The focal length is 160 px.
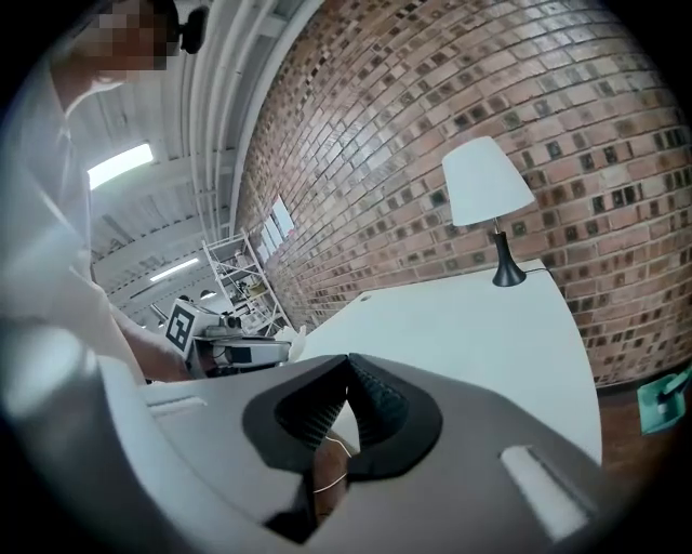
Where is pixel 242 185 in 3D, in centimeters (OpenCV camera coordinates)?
(-129.3, -110.8, 165.4)

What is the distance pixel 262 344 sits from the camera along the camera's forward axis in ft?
0.591

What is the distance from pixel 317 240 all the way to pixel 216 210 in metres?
2.482

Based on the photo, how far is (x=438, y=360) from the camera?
0.264 m

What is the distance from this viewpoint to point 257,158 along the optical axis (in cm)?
117.8

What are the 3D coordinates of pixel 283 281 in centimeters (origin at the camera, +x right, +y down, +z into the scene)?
(-75.3, 7.3, 184.2)

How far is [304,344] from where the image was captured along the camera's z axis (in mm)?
204

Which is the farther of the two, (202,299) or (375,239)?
(202,299)

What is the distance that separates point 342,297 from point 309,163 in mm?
868

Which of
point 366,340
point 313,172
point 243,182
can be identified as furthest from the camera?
point 243,182

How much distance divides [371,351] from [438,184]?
1.852ft

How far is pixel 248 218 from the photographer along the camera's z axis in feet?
6.294

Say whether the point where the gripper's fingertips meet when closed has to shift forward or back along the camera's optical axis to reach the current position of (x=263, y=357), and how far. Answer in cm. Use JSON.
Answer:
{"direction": "forward", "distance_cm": 6.8}

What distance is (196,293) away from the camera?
368.6 cm

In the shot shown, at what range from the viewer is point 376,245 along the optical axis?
75.6 centimetres

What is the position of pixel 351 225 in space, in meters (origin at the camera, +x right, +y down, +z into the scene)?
(0.020, -0.255, 0.810)

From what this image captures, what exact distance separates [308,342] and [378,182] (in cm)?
71.0

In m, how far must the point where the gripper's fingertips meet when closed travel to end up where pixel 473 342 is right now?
0.297

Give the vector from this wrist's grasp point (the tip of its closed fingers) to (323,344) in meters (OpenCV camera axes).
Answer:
(-0.078, 0.189, 0.438)

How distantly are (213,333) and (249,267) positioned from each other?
2.410m

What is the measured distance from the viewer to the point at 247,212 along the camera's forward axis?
6.135 feet

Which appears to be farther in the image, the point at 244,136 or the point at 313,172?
the point at 244,136

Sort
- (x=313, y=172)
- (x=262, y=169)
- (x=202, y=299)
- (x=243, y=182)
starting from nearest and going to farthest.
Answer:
(x=313, y=172) → (x=262, y=169) → (x=243, y=182) → (x=202, y=299)

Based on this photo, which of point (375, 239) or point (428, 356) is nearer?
point (428, 356)

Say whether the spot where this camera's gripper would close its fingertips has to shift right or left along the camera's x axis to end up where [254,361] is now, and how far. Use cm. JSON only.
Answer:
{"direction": "left", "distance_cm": 10.7}

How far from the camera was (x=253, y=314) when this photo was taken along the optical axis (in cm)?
221.3

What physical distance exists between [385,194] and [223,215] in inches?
145.22
